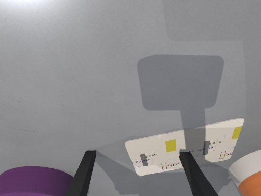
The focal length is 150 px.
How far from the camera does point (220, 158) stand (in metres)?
0.13

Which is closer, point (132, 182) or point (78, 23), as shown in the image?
point (78, 23)

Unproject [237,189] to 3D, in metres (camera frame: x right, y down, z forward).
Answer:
(0.130, 0.111, 0.180)

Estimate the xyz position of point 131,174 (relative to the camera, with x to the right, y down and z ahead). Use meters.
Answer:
(0.001, 0.072, 0.138)

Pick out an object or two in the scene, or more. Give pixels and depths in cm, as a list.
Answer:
- card [189, 140]: 11.2 cm

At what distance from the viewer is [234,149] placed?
12.6cm

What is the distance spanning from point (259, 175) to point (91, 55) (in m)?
0.16

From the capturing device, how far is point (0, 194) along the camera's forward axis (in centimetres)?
10.2

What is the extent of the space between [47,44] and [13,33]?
0.042 ft

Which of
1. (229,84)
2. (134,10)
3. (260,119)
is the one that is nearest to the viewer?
(134,10)

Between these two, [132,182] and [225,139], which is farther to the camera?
[132,182]

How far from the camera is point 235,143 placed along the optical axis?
11.9 cm

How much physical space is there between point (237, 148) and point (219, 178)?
5.3cm

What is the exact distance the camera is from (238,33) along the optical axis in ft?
0.22

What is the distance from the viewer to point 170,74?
7.8 cm

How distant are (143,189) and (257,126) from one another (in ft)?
0.40

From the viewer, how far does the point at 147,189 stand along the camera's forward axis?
16.1cm

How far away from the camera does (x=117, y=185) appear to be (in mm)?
149
